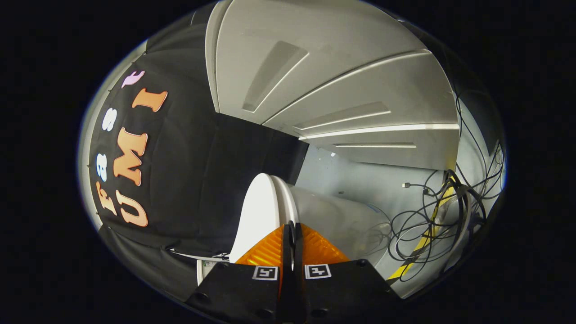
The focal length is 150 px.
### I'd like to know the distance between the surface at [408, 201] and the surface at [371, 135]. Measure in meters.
0.334

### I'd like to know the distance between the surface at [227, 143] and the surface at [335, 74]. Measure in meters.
0.953

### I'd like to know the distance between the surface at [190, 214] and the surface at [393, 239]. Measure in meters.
1.304

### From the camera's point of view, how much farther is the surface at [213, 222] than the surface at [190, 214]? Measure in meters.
0.144

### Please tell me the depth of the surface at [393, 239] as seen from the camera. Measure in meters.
0.322

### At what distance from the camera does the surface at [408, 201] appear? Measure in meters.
0.347

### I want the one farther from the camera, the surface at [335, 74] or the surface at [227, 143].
surface at [227, 143]

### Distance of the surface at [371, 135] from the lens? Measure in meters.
0.232

